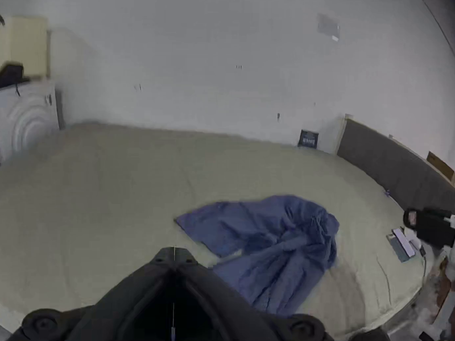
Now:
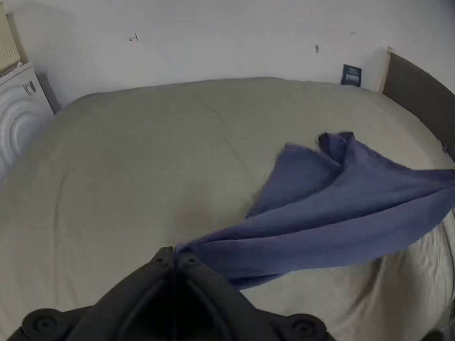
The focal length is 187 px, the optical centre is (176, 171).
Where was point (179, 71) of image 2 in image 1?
[165, 119]
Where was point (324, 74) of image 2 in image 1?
[282, 137]
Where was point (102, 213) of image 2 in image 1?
[95, 192]
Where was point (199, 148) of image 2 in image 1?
[166, 169]
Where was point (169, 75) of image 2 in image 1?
[157, 121]
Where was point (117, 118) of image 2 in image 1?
[113, 142]
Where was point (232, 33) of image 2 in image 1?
[212, 97]
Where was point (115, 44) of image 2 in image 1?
[122, 86]
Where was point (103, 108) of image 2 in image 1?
[102, 134]
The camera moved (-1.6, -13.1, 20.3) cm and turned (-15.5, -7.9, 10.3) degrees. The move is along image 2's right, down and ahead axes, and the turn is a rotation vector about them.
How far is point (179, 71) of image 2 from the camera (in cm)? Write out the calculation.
Match in image 1: (165, 119)
Lens distortion: too large to triangulate
Estimated depth ≈ 88.4 cm
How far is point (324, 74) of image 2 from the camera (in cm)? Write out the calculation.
Match in image 1: (282, 137)
Lens distortion: too large to triangulate
Estimated depth ≈ 76.1 cm
